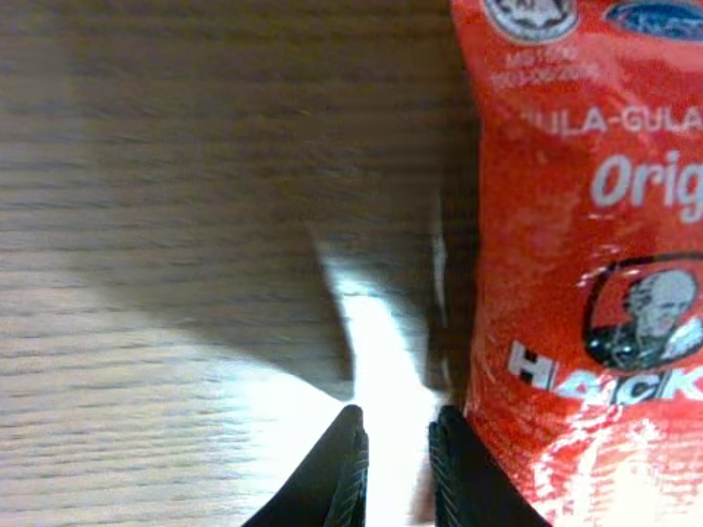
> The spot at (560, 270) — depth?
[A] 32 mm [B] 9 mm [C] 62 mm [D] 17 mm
[C]
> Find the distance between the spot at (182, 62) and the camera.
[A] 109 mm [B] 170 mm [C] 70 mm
[C]
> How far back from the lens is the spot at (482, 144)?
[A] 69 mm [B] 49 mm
[A]
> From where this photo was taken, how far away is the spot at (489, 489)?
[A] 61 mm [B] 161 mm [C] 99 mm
[A]
